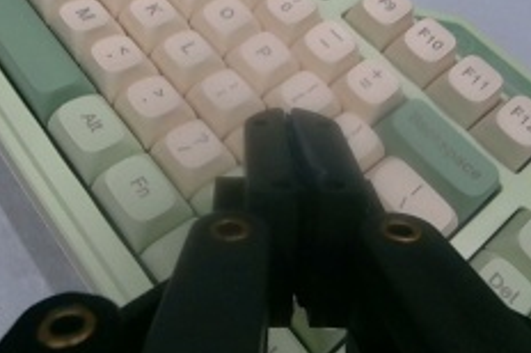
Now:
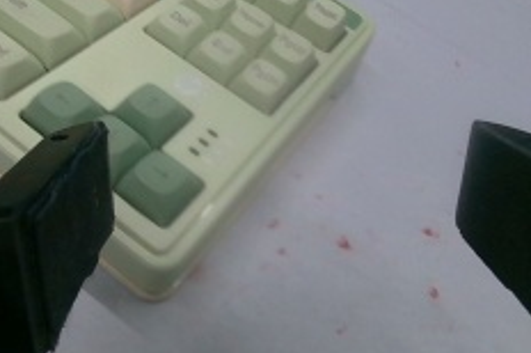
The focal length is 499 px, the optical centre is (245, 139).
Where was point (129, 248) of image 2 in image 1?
out of view
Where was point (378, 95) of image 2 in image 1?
out of view
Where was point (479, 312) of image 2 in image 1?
out of view
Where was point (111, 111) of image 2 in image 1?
out of view
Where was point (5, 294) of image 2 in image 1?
on the gripper
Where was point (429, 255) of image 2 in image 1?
out of view
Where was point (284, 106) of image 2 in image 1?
out of view
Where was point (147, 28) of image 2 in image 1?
hidden
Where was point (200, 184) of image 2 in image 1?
out of view
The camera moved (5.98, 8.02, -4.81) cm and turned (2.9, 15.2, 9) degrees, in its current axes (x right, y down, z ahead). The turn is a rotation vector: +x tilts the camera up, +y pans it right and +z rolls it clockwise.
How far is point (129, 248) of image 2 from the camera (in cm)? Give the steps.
In image 1: out of view, so can't triangulate
Estimated depth: about 13.5 cm
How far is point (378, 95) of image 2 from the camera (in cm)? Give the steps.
In image 1: out of view, so can't triangulate
Estimated depth: about 24.4 cm
